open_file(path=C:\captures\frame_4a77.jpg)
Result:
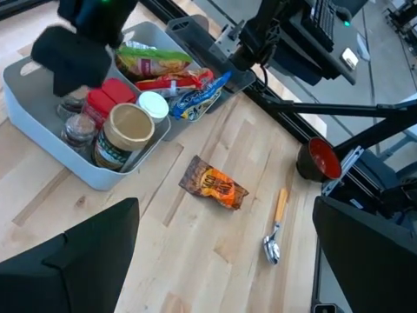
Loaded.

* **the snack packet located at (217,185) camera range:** 51.3 centimeters
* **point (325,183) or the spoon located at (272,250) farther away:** Point (325,183)
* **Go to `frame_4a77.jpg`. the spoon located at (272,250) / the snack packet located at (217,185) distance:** 15.9 centimeters
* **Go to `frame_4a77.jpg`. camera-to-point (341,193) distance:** 84.2 centimeters
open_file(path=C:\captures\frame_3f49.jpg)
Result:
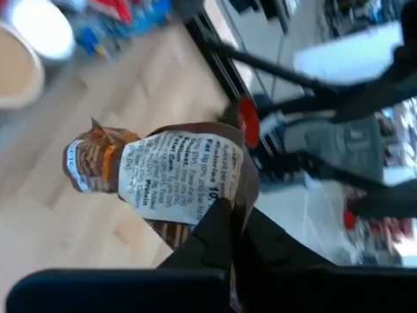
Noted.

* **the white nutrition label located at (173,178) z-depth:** 12.2 centimeters
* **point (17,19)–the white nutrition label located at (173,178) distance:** 17.0 centimeters
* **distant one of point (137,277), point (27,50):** Point (27,50)
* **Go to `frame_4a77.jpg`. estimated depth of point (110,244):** 8.0 centimeters
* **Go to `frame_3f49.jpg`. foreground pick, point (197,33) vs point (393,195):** Point (393,195)
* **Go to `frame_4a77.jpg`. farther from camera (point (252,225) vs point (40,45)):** Point (252,225)
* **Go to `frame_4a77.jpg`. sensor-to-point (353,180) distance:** 81.3 centimeters
